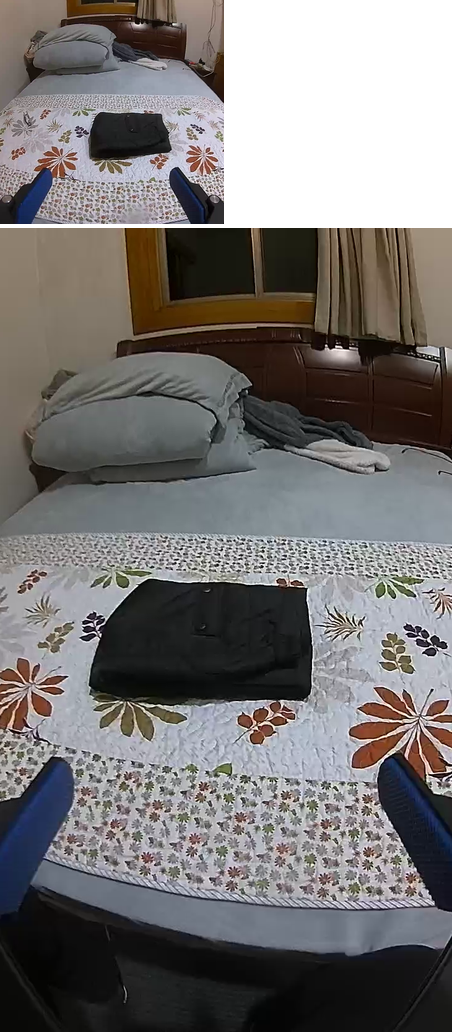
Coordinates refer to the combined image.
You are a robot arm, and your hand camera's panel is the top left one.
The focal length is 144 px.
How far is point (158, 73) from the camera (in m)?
1.260
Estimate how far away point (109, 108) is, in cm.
83.8
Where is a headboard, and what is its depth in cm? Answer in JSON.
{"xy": [152, 37], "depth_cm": 164.0}
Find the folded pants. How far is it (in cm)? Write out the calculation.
Position in the image: (129, 135)
Opposite edges: (89, 135), (168, 136)
Size in pixels = sqrt((168 - 89)^2 + (136 - 135)^2) = 79 px
True size ≈ 32.8 cm
Depth = focal length * true size / size in pixels = 144 * 32.8 / 79 = 59.8 cm
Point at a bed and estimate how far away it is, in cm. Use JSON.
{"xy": [110, 81], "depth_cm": 111.2}
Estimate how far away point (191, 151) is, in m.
0.556
